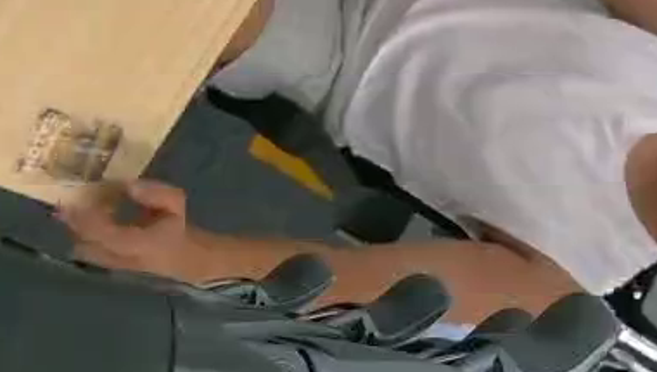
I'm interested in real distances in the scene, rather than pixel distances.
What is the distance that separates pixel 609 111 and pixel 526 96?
103 millimetres

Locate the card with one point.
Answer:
(71, 146)

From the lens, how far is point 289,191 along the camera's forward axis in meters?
2.389

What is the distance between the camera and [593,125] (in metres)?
0.889

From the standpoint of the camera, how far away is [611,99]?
89.0cm

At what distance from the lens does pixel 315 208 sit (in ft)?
8.396

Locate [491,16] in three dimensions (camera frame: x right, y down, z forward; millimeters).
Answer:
(217, -224, 963)

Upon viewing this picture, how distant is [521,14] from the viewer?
0.958 m

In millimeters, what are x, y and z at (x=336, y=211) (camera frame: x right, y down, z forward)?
(34, 88, 2681)

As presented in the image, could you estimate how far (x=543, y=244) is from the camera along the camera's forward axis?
91.7cm

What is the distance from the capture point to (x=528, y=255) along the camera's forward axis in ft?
3.028

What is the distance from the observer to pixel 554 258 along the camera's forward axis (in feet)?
3.006
